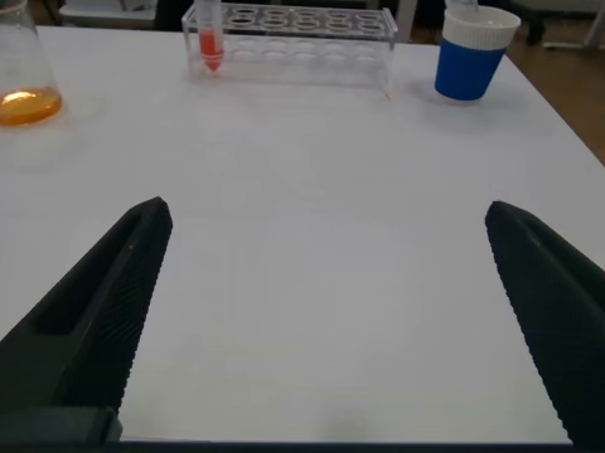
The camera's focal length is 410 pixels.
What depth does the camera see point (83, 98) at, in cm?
I'd estimate 46.2 centimetres.

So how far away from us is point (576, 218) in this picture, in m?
Approximately 0.344 metres.

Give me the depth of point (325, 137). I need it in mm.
It's about 421 millimetres away.

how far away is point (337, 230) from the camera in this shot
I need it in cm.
Somewhere near 32.2 centimetres.

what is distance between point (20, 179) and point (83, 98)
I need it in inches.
6.0 inches

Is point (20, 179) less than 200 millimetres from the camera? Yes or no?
No

